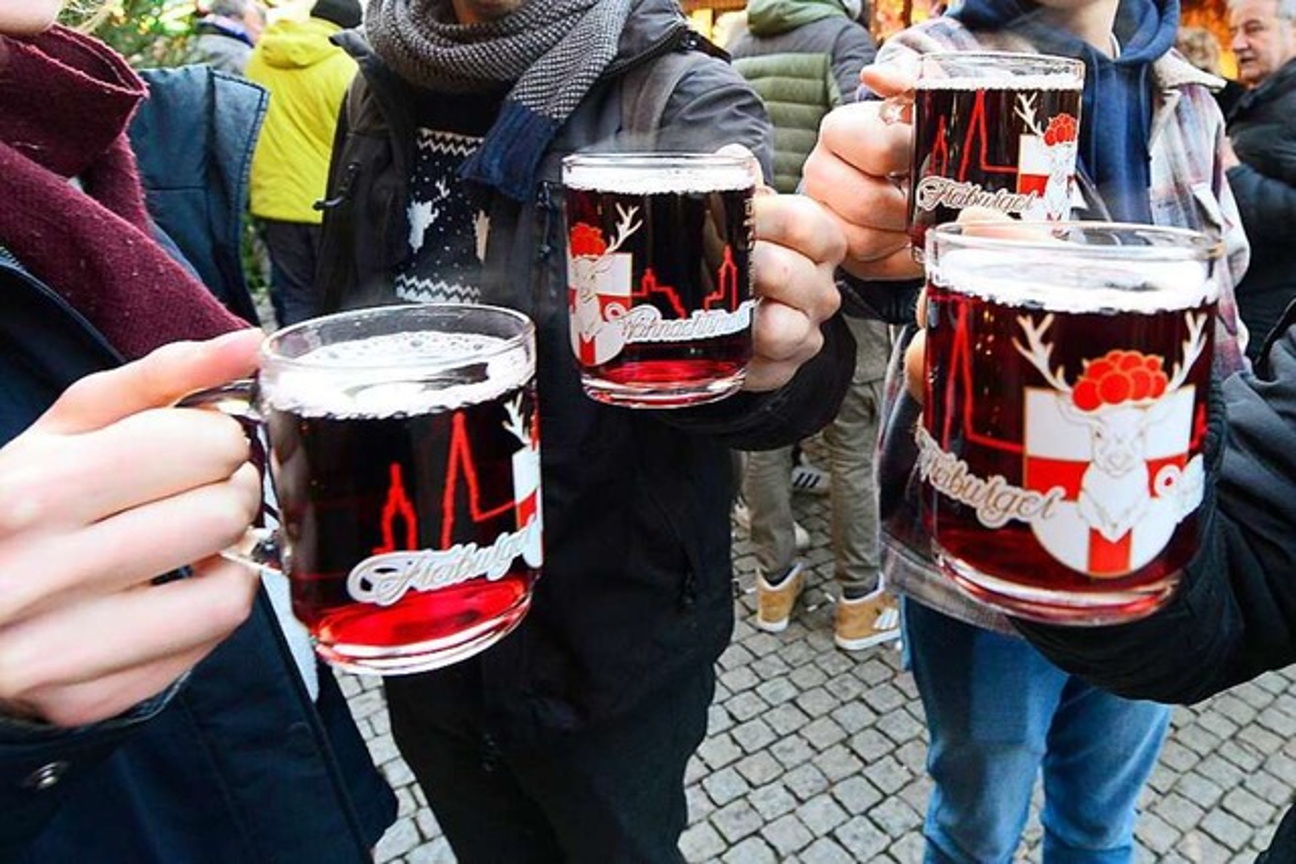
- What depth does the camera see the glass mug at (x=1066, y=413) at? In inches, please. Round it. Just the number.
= 13
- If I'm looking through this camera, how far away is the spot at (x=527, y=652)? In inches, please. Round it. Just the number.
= 18
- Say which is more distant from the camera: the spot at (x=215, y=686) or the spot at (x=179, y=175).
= spot at (x=179, y=175)
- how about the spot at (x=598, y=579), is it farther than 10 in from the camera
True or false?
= True
